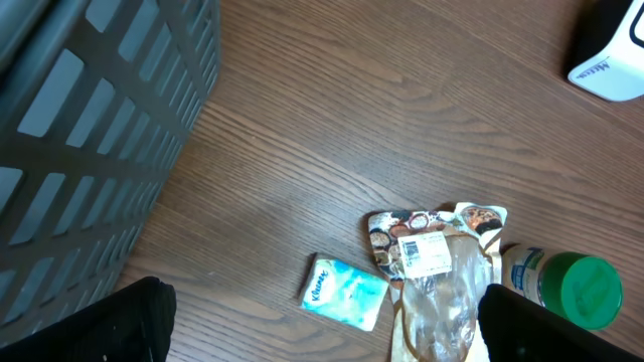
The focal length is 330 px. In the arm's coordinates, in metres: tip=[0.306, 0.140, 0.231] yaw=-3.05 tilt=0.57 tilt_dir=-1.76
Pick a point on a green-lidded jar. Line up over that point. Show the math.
Green-lidded jar: at (569, 281)
Going straight down, the gripper lands at: (279, 234)
Error right in the picture ≈ 0.252 m
Error up in the picture ≈ -0.035 m
Picture right, in the arm's axes = (cos(yaw), sin(yaw)) = (cos(-3.05), sin(-3.05)) = (-0.996, -0.091)
Picture up, in the arm's axes = (-sin(yaw), cos(yaw)) = (0.091, -0.996)
Move = error right · picture right + error up · picture up = 0.252 · (-0.996, -0.091) + (-0.035) · (0.091, -0.996) = (-0.254, 0.012) m
Goal = tip + move = (0.306, 0.140) + (-0.254, 0.012) = (0.052, 0.152) m
Distance to move = √((-0.254)² + 0.012²) = 0.254 m
Lined up before the move (within 0.02 m)? 0.254 ≥ 0.02, so no
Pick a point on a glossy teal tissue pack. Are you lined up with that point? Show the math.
Glossy teal tissue pack: at (343, 292)
Going straight down, the gripper lands at: (279, 234)
Error right in the picture ≈ 0.060 m
Error up in the picture ≈ -0.052 m
Picture right, in the arm's axes = (cos(yaw), sin(yaw)) = (cos(-3.05), sin(-3.05)) = (-0.996, -0.091)
Picture up, in the arm's axes = (-sin(yaw), cos(yaw)) = (0.091, -0.996)
Move = error right · picture right + error up · picture up = 0.060 · (-0.996, -0.091) + (-0.052) · (0.091, -0.996) = (-0.064, 0.046) m
Goal = tip + move = (0.306, 0.140) + (-0.064, 0.046) = (0.242, 0.186) m
Distance to move = √((-0.064)² + 0.046²) = 0.079 m
Lined up (within 0.02 m)? 0.079 ≥ 0.02, so no
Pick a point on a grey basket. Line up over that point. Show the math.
Grey basket: at (111, 60)
Going straight down, the gripper lands at: (279, 234)
Error right in the picture ≈ -0.077 m
Error up in the picture ≈ 0.081 m
Picture right, in the arm's axes = (cos(yaw), sin(yaw)) = (cos(-3.05), sin(-3.05)) = (-0.996, -0.091)
Picture up, in the arm's axes = (-sin(yaw), cos(yaw)) = (0.091, -0.996)
Move = error right · picture right + error up · picture up = -0.077 · (-0.996, -0.091) + 0.081 · (0.091, -0.996) = (0.084, -0.074) m
Goal = tip + move = (0.306, 0.140) + (0.084, -0.074) = (0.390, 0.066) m
Distance to move = √(0.084² + (-0.074)²) = 0.112 m
Lined up before the move (within 0.02 m)? 0.112 ≥ 0.02, so no
